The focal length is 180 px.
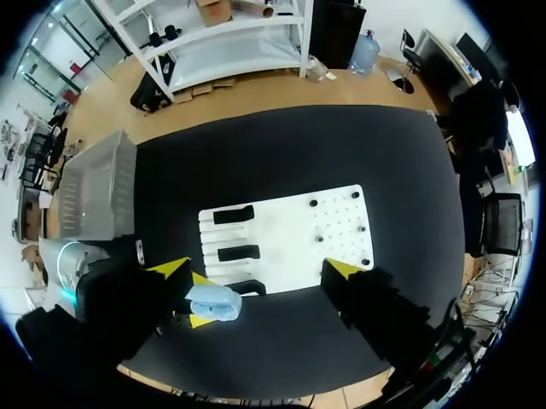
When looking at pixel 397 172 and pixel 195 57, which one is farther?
pixel 195 57

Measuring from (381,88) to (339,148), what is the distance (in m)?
1.581

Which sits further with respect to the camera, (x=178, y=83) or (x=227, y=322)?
(x=178, y=83)

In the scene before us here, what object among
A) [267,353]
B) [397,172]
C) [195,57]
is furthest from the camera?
[195,57]

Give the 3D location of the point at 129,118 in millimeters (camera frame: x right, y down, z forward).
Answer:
(-1347, -819, 1316)

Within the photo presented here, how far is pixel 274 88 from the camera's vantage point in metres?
1.214

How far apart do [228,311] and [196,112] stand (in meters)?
1.425

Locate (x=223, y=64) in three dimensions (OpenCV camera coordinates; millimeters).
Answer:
(-312, -1089, 1136)

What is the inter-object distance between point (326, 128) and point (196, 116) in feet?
3.942

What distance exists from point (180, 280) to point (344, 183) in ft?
0.979

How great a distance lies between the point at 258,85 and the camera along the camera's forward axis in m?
1.230

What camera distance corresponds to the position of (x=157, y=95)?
114.5cm

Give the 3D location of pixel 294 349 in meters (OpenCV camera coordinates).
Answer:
(0.061, 0.287, 0.249)

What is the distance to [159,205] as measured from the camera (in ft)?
1.049

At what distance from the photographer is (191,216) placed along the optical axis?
311 millimetres

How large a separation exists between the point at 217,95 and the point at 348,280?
150.4cm

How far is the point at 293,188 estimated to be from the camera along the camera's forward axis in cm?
30.7

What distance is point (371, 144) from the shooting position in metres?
0.312

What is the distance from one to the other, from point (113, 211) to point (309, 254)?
0.363 m

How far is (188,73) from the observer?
1.156m

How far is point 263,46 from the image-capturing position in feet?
3.752

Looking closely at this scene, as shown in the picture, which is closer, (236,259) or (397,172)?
(236,259)

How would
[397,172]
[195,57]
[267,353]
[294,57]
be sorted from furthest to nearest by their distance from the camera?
[195,57]
[294,57]
[397,172]
[267,353]
